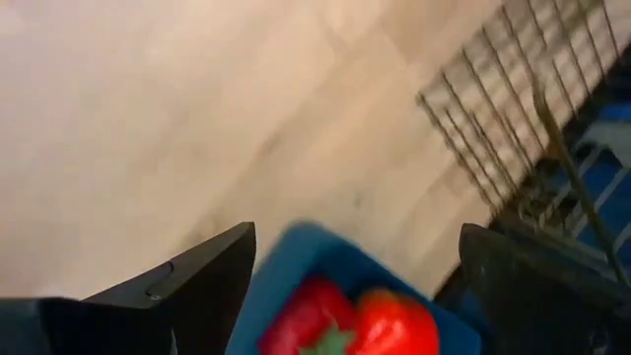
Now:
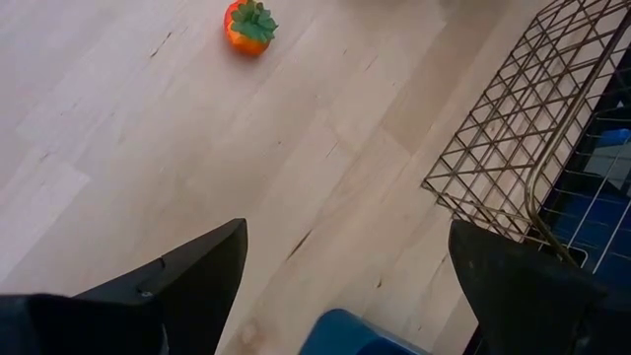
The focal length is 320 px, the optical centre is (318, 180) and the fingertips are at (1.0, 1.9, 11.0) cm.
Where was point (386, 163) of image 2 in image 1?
[381, 69]
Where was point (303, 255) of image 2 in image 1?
[273, 160]
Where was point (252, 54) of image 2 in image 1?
out of view
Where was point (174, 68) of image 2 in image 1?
out of view
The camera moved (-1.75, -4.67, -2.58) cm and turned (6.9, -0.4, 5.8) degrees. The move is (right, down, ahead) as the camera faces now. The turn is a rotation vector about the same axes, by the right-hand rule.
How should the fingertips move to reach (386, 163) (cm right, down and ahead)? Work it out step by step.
Same point in image 1: (381, 69)
Lens distortion: small
Without the rotation = (381, 69) rotated by (-6.9, 0.4, -5.8) degrees = (372, 105)
Shift in y = 105 - 163 = -58 px
Pixels from centre = 105 - 180 = -75 px
Depth = (focal length * move down - pixels from centre * move ahead) / shift = (320 * (-4.67) - (-75) * (-2.58)) / (-58) = (-1494.4 - 193.5) / (-58) = -1687.9 / (-58) = 29.1 cm
Right of the camera = (x - centre x) * depth / focal length = (386 - 318) * 29.1 / 320 = 6.2 cm
Down from the camera = (y - centre y) * depth / focal length = (163 - 180) * 29.1 / 320 = -1.5 cm
Offset = (right, down, depth) - fingertips = (6.2, -1.5, 29.1) - (1.0, 1.9, 11.0) = (5.2, -3.4, 18.1) cm
Between the fingers? no
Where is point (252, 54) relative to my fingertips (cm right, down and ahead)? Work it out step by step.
Same point in image 1: out of view, so can't triangulate
Estimated depth ~ 22.5 cm
Right of the camera = (x - centre x) * depth / focal length = (252 - 318) * 22.5 / 320 = -4.6 cm
Down from the camera = (y - centre y) * depth / focal length = (54 - 180) * 22.5 / 320 = -8.9 cm
Offset = (right, down, depth) - fingertips = (-4.6, -8.9, 22.5) - (1.0, 1.9, 11.0) = (-5.6, -10.8, 11.5) cm
Between the fingers? no
